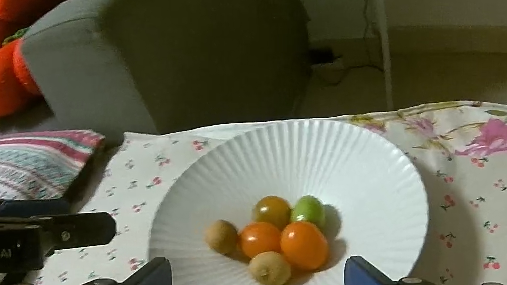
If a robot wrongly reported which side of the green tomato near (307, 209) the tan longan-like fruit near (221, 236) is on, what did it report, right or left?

Right

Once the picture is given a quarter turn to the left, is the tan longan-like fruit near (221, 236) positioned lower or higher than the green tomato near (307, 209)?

Lower

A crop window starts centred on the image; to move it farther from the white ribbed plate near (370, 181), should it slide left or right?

Left

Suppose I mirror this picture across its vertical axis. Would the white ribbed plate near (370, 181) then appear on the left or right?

Left

